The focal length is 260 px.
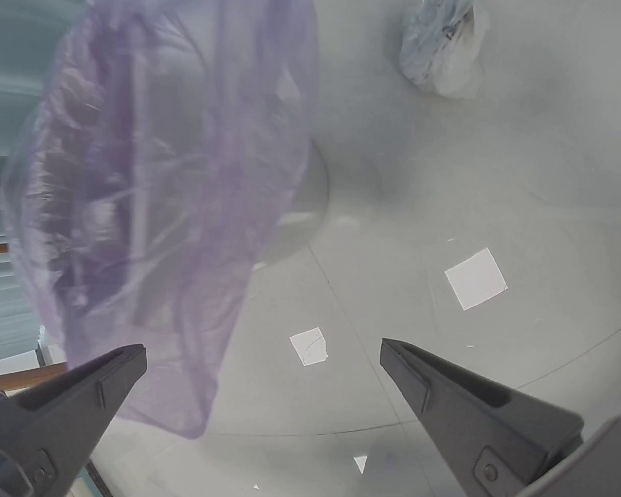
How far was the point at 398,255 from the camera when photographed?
0.265 metres

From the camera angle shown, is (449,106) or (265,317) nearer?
(449,106)

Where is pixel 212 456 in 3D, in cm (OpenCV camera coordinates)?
(-21.3, 51.5, 49.9)

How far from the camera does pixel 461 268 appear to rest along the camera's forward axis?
0.240 metres

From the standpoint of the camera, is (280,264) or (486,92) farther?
(280,264)

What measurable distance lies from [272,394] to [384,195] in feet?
1.096

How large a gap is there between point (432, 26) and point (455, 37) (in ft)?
0.086

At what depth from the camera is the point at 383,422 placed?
29.9 cm

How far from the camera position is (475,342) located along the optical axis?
0.242 meters

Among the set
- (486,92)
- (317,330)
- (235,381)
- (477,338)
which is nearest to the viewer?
(486,92)

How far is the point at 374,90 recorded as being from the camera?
0.244 metres

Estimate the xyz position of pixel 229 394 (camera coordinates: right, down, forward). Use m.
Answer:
(-0.140, 0.273, 0.422)

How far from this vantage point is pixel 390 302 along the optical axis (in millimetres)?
276

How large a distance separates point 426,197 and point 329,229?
110mm

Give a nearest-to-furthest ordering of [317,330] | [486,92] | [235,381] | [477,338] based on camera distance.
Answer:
[486,92] < [477,338] < [317,330] < [235,381]

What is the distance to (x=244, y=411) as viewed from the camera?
41.2cm

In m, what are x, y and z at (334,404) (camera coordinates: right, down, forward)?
(0.039, 0.214, 0.327)

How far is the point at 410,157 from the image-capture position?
24.2 centimetres

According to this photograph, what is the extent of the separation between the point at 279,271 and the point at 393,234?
151 millimetres

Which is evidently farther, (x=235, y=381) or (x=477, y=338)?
(x=235, y=381)

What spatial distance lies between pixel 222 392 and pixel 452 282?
42.6 centimetres

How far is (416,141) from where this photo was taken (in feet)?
0.779

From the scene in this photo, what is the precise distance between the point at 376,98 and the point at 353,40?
7.9cm
